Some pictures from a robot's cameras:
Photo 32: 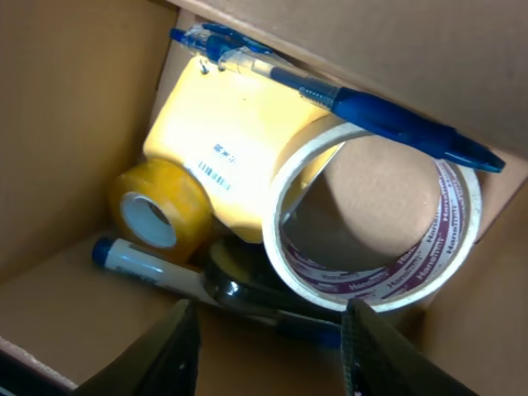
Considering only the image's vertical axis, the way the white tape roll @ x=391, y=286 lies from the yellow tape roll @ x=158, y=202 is down.
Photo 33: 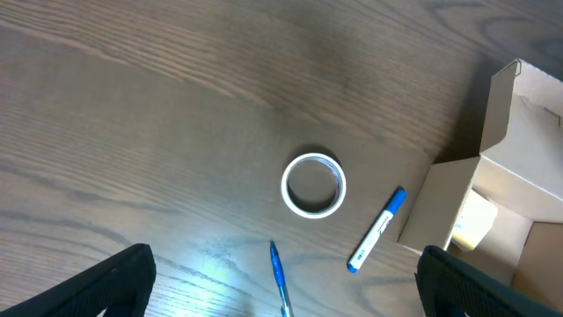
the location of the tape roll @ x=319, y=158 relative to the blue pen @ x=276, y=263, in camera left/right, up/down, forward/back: 61 millimeters to the right, 147 millimeters up and 13 millimeters forward
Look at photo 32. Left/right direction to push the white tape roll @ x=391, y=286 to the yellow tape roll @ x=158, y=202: left.
